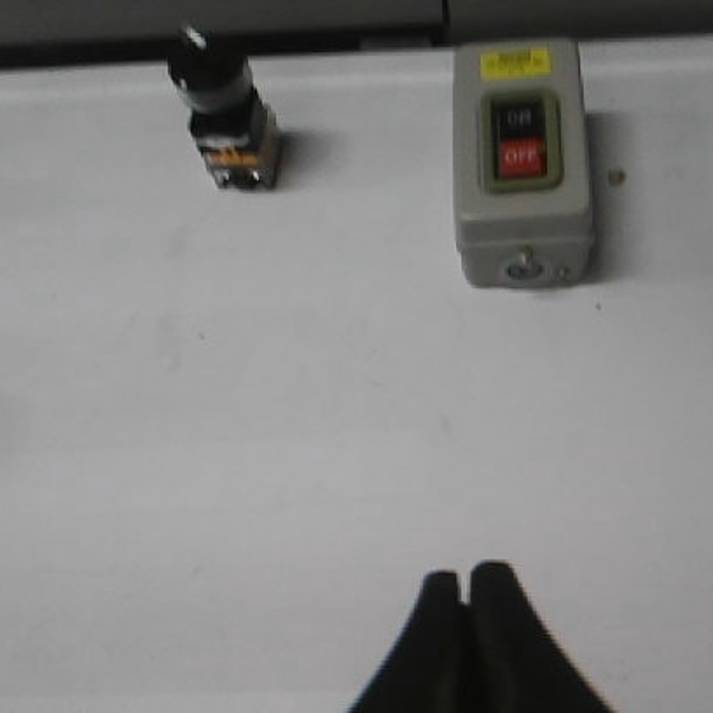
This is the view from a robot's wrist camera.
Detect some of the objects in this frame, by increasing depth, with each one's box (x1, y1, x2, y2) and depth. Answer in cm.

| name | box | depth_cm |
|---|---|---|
| gray switch box | [453, 38, 594, 288] | 35.9 |
| small black bottle | [168, 26, 281, 190] | 40.2 |

